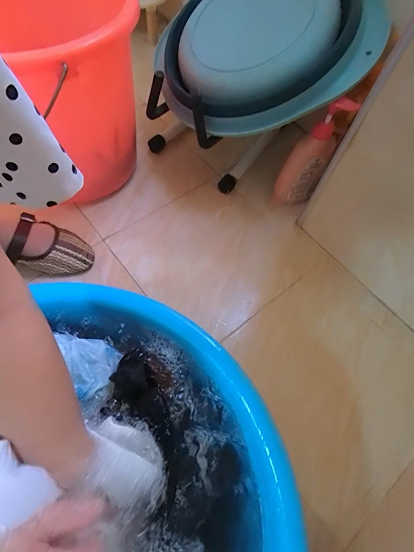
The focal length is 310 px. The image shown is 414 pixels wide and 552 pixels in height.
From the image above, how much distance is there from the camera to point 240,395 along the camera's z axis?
34.3 centimetres

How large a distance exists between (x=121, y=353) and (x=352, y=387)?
39.1 cm

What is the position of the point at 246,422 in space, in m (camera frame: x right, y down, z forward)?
(0.044, 0.162, 0.337)

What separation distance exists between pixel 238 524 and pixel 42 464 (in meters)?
0.20

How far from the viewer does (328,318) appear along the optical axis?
562mm

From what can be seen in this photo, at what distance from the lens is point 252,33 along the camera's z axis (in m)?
0.85

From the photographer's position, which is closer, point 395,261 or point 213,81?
point 395,261

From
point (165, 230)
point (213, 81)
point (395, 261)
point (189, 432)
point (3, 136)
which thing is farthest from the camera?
point (213, 81)

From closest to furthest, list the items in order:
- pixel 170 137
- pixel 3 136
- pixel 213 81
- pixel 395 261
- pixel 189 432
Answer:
pixel 3 136 → pixel 189 432 → pixel 395 261 → pixel 170 137 → pixel 213 81

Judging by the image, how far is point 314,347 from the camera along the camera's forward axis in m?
0.55

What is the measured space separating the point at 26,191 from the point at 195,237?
328mm

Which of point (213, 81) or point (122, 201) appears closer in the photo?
point (122, 201)

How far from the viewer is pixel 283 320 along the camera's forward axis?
1.816 ft

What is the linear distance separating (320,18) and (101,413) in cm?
62.4

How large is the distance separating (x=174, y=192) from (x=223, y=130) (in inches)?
7.68

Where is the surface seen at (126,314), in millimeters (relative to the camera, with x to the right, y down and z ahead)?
(-99, 47, 375)

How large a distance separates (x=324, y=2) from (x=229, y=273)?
434 mm

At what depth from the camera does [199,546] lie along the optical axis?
29.0 centimetres

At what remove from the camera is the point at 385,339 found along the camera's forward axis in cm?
55.1

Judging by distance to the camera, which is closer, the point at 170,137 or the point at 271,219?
the point at 271,219

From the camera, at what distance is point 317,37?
0.50m

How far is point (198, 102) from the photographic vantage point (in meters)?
0.51

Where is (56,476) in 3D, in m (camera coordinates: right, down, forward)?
(-0.139, 0.185, 0.283)
